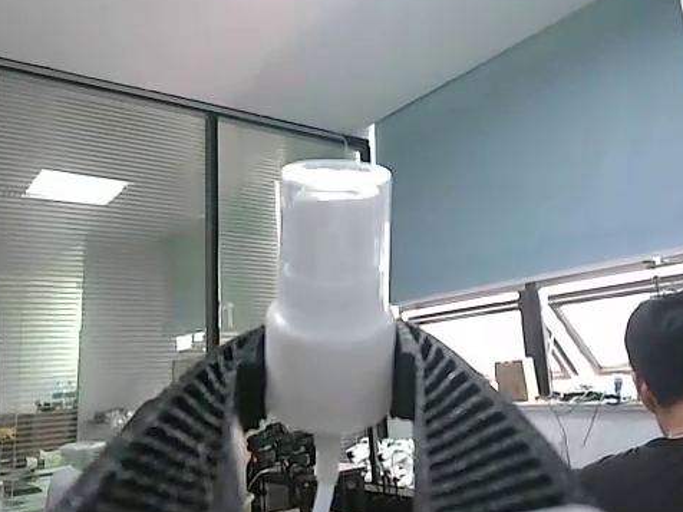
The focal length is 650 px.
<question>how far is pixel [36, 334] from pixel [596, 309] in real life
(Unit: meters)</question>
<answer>About 2.180 meters.</answer>
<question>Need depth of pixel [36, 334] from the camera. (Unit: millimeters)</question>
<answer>About 2589 millimeters.</answer>
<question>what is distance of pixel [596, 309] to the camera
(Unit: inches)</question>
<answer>About 100.5 inches.</answer>
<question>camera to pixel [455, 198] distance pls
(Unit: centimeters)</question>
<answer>About 292.7 centimeters.</answer>
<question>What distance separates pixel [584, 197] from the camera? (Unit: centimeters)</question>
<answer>About 242.1 centimeters.</answer>
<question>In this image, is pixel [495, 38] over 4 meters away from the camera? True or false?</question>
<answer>False.</answer>
